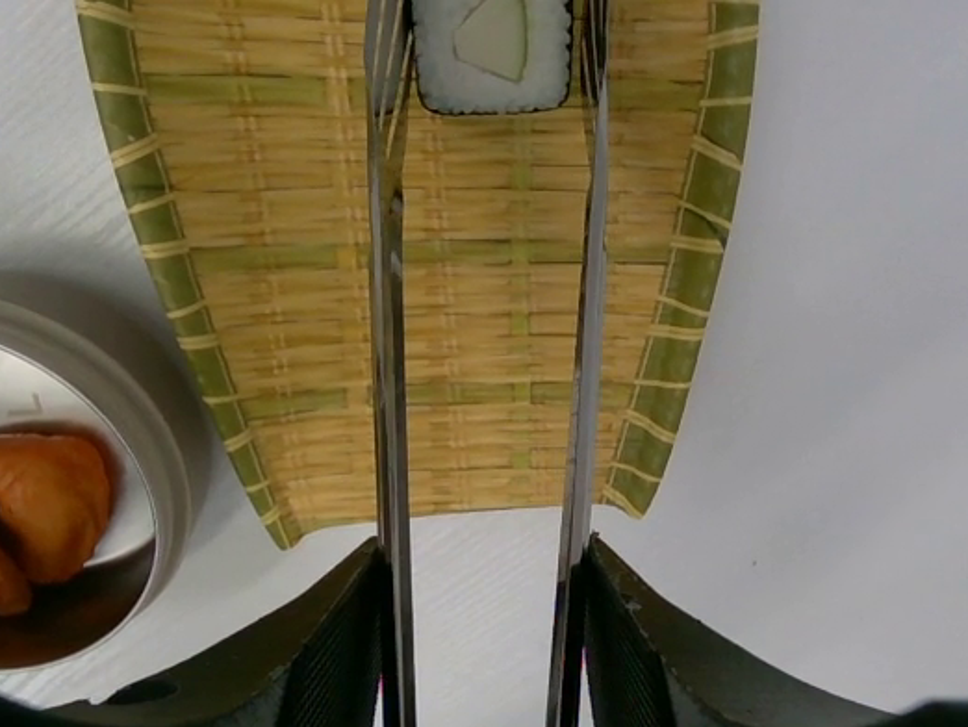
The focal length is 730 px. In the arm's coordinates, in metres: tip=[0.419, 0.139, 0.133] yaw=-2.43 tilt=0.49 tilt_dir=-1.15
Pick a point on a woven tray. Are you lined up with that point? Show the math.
Woven tray: at (229, 101)
Spot straight below the gripper: (440, 397)
Gap right in the image: about -0.055 m
Gap up in the image: about 0.087 m
Image right, in the arm's axes = (cos(yaw), sin(yaw)) = (cos(-2.43), sin(-2.43)) = (-0.757, -0.653)
Image up, in the arm's axes = (-sin(yaw), cos(yaw)) = (0.653, -0.757)
Move = gap right * image right + gap up * image up = -0.055 * (-0.757, -0.653) + 0.087 * (0.653, -0.757) = (0.098, -0.030) m
New position = tip + move = (0.419, 0.139) + (0.098, -0.030) = (0.517, 0.109) m
Length of the move = sqrt(0.098^2 + (-0.030)^2) = 0.102 m
Lined up (within 0.02 m)? 0.102 >= 0.02, so no
